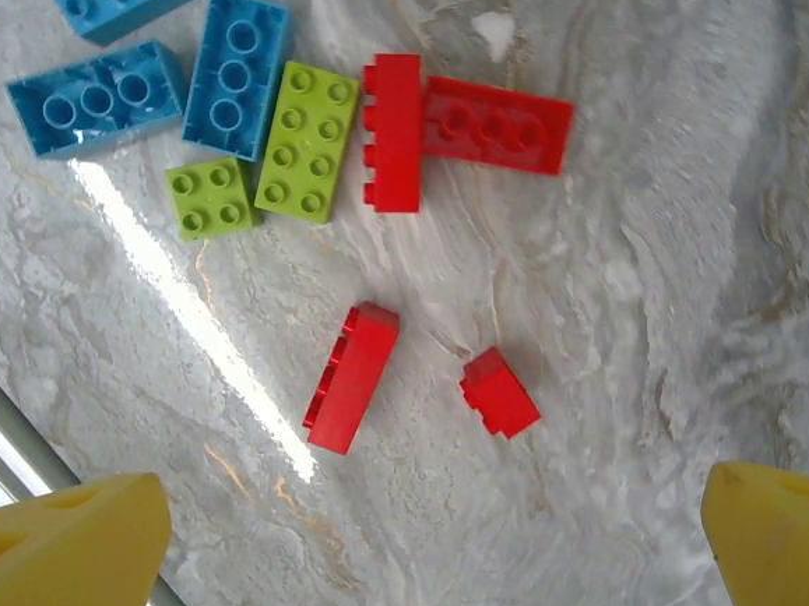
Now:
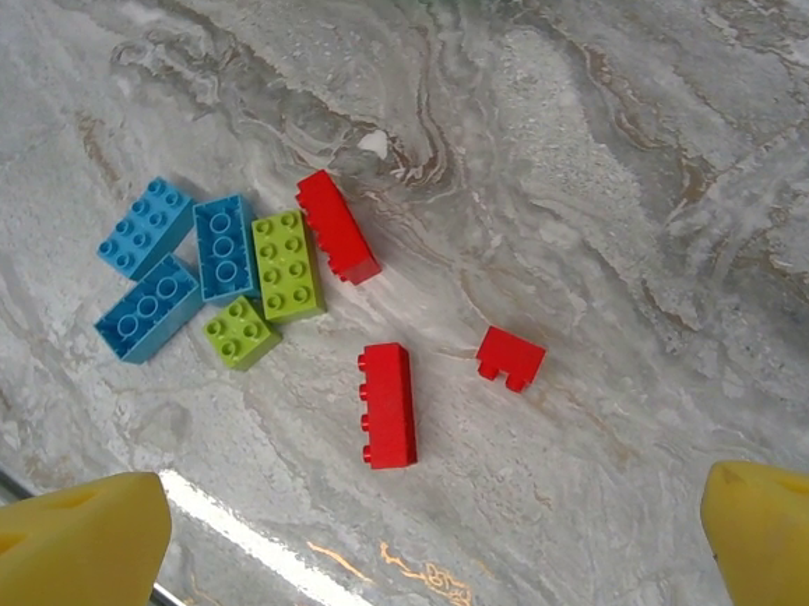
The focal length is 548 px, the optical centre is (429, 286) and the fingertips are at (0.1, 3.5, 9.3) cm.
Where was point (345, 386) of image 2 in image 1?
[313, 315]
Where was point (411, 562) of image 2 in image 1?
[301, 504]
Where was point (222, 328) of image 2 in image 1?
[194, 189]
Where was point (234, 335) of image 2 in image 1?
[205, 205]
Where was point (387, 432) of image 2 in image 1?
[341, 407]
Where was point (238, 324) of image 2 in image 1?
[216, 194]
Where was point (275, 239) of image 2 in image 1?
[310, 106]
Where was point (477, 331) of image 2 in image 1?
[481, 334]
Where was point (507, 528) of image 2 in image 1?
[404, 517]
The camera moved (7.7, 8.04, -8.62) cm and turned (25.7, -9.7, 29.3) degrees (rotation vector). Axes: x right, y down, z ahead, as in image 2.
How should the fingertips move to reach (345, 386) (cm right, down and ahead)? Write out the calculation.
Match in image 1: (313, 315)
Lens distortion: small
Without the rotation = (313, 315) rotated by (-25.7, 9.7, -29.3) degrees = (496, 611)
Parallax in y = 611 - 386 = 225 px
Pixels from centre = 611 - 286 = 325 px
Depth = (focal length · move down - pixels from centre · move ahead) / parallax = (548 · 8.04 - 325 · (-8.62)) / 225 = (4405.92 - (-2801.5)) / 225 = 7207.42 / 225 = 32.0 cm
Right of the camera = (x - centre x) · depth / focal length = (345 - 429) · 32.0 / 548 = -4.9 cm
Down from the camera = (y - centre y) · depth / focal length = (386 - 286) · 32.0 / 548 = 5.8 cm
Offset = (right, down, depth) - fingertips = (-4.9, 5.8, 32.0) - (0.1, 3.5, 9.3) = (-5.0, 2.3, 22.7) cm
Between the fingers? no
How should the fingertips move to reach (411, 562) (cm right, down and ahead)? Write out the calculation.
Match in image 1: (301, 504)
Lens distortion: small
Without the rotation = (301, 504) rotated by (-25.7, 9.7, -29.3) degrees = (610, 894)
Parallax in y = 894 - 562 = 332 px
Pixels from centre = 894 - 286 = 608 px
Depth = (focal length · move down - pixels from centre · move ahead) / parallax = (548 · 8.04 - 608 · (-8.62)) / 332 = (4405.92 - (-5240.96)) / 332 = 9646.88 / 332 = 29.1 cm
Right of the camera ≈ -1.0 cm
Down from the camera ≈ 14.8 cm
Offset = (right, down, depth) - fingertips = (-1.0, 14.8, 29.1) - (0.1, 3.5, 9.3) = (-1.1, 11.3, 19.8) cm
Between the fingers? no
